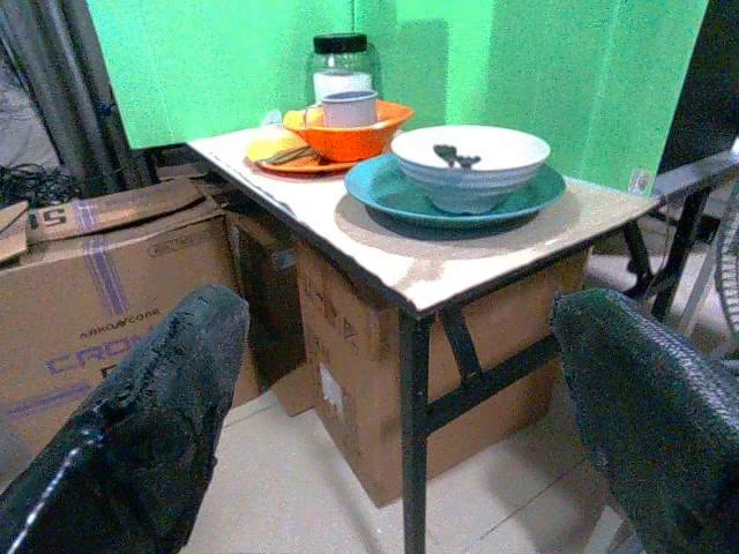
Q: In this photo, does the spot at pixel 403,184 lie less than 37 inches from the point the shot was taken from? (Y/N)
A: Y
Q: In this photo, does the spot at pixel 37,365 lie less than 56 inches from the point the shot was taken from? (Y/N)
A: Y
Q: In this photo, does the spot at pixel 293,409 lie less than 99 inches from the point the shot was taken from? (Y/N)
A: Y
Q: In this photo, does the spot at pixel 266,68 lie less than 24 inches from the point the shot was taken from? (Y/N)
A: N
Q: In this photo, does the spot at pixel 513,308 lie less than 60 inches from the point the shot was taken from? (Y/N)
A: Y
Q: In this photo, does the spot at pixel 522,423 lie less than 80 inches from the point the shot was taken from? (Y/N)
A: Y
